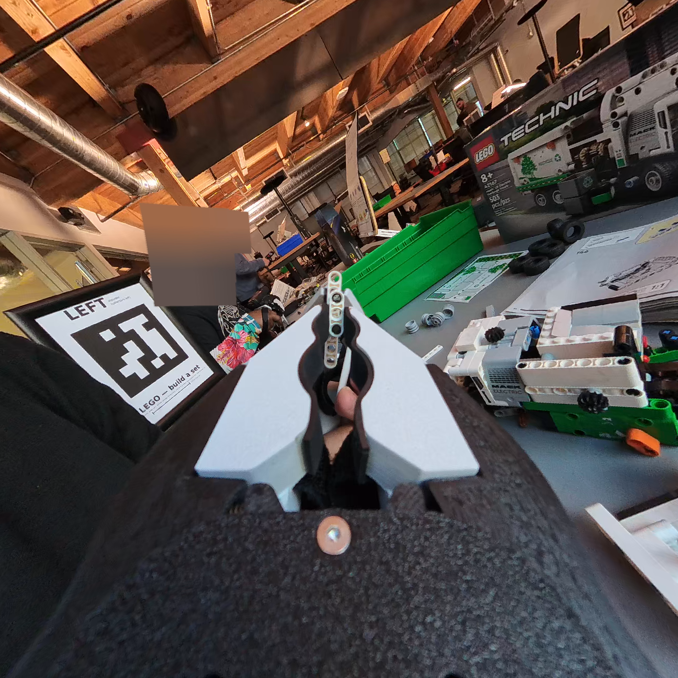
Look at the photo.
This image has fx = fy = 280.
Measured from the camera, is the point at (14, 259) farther than the point at (206, 442)?
Answer: yes
Which one is less deep in the scene, the point at (575, 330) or the point at (14, 61)?
Answer: the point at (575, 330)
Need depth of the point at (53, 328) from the camera. Use m.
Answer: 0.488 m
From this vantage point, how far off is the point at (568, 433), in m?
Answer: 0.199 m
In this picture, how far from the camera is the point at (18, 546), in m?
Answer: 0.191 m
